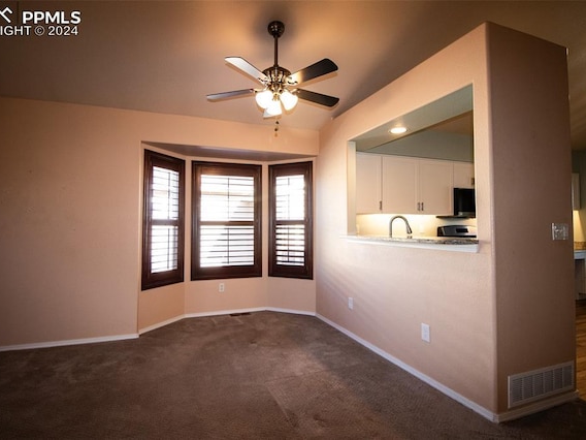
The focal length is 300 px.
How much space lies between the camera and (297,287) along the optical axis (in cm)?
443

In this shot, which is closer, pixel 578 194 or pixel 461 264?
pixel 461 264

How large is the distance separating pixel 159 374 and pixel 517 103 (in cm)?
351

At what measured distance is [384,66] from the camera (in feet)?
8.72

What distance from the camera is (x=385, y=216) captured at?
186 inches

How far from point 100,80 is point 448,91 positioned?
10.1ft

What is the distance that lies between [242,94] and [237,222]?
2.43 meters

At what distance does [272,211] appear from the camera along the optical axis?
180 inches

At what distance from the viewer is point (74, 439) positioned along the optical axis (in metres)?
1.74

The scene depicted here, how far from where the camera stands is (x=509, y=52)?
2.13 meters

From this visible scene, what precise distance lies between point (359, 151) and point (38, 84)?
3.65m

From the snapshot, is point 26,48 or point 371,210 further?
point 371,210

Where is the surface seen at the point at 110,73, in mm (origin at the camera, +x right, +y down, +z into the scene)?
(-1679, -1343, 2669)

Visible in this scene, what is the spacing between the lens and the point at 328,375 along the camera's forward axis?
8.46ft

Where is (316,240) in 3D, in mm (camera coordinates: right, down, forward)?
(325, 289, 4294)

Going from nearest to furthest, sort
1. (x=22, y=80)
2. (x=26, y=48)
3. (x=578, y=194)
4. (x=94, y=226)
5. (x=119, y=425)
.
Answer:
(x=119, y=425)
(x=26, y=48)
(x=22, y=80)
(x=94, y=226)
(x=578, y=194)

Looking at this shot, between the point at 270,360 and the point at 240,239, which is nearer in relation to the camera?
the point at 270,360

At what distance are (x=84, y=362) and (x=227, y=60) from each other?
9.74 feet

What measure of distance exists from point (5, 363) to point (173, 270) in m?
1.81

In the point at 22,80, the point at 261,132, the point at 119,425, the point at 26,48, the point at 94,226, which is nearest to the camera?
the point at 119,425

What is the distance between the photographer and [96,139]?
10.8 feet

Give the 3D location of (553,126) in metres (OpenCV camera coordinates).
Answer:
(1.93, -0.70, 2.29)

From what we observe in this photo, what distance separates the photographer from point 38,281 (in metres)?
3.09
